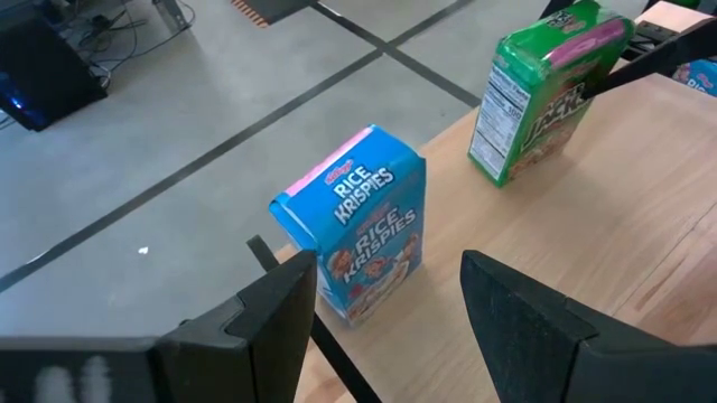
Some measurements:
- Is the blue cereal box seen at (356, 228) right of the gripper or left of it?
= left
- How much farther forward along the gripper's pointing direction is the blue cereal box seen at (356, 228) than the fingertips, in cm? Leave out the unit.
= 5.9
